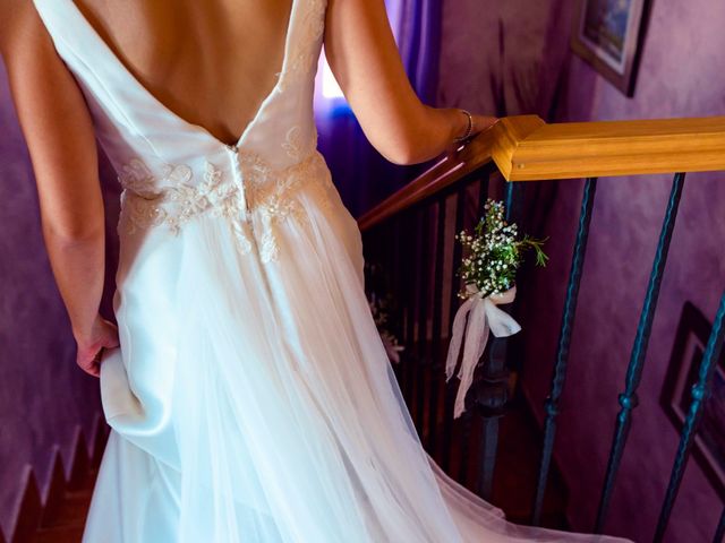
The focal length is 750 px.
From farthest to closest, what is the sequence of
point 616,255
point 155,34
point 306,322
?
1. point 616,255
2. point 306,322
3. point 155,34

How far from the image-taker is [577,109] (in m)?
3.58

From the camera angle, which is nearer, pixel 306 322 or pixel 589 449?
pixel 306 322

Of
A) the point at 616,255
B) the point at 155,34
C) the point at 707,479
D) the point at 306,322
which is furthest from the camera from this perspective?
the point at 616,255

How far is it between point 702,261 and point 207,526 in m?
1.94

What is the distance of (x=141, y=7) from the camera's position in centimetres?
117

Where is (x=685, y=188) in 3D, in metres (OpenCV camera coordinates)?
(1.13, -0.29, 2.62)

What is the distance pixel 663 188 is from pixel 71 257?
2.20 metres

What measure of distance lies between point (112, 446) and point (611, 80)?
8.31ft

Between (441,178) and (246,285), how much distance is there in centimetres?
52

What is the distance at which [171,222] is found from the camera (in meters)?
1.41

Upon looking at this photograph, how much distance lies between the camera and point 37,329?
2570 mm

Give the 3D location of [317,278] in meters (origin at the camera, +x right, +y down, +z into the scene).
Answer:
(-0.09, 0.01, 1.48)

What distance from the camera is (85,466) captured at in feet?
9.68

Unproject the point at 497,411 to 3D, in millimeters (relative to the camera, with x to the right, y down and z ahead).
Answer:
(293, 303, 1618)

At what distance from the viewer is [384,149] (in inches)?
57.2

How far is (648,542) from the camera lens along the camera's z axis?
10.3 ft

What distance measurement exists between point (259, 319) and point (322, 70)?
2201 mm

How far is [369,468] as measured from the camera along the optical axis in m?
1.43

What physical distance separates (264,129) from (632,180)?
6.88 ft

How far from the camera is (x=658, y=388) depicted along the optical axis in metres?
2.99

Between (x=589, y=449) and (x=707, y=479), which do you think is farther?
(x=589, y=449)

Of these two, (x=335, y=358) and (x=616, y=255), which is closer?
(x=335, y=358)
